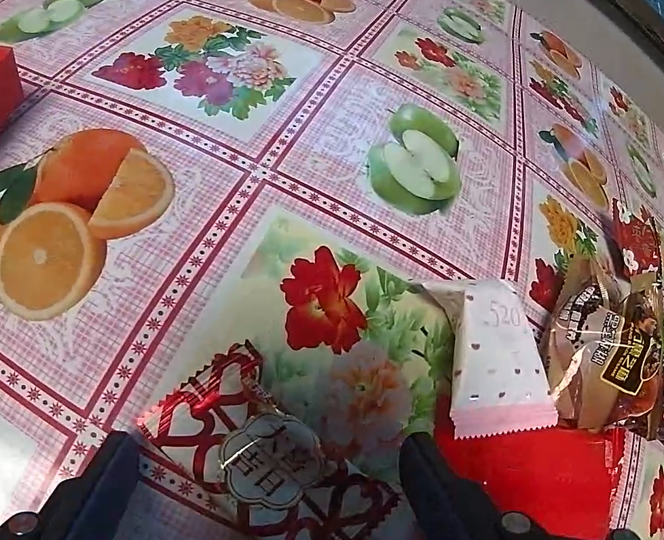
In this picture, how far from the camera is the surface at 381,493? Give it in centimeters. Approx. 12.5 centimeters
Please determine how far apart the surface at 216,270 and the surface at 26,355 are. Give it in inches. Approx. 2.9 inches
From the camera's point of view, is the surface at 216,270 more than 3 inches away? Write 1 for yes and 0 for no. 1
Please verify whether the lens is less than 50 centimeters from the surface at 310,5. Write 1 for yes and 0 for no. 1
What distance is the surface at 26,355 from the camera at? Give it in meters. Approx. 0.106 meters
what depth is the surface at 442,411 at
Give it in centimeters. Approx. 14.5 centimeters
